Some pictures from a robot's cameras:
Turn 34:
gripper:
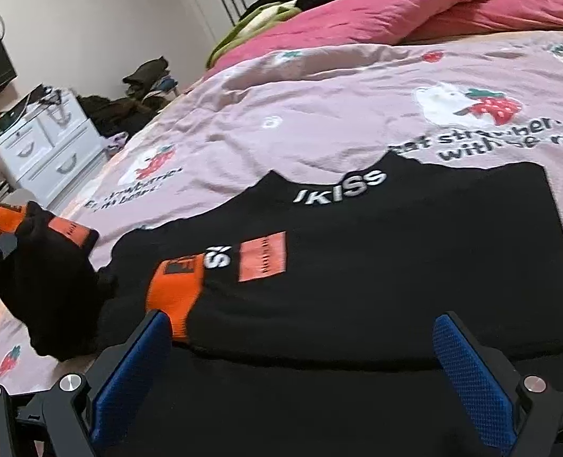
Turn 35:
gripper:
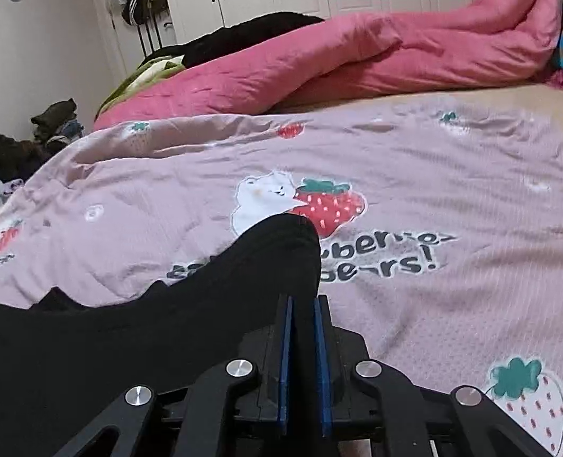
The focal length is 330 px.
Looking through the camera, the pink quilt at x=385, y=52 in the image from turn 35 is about 72.5 centimetres away.
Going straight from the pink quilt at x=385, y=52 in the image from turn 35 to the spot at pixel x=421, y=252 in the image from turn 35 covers 69.9 centimetres.
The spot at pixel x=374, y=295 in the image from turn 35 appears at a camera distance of 21.9 centimetres.
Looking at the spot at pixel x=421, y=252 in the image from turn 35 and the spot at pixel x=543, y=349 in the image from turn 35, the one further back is the spot at pixel x=421, y=252 in the image from turn 35.
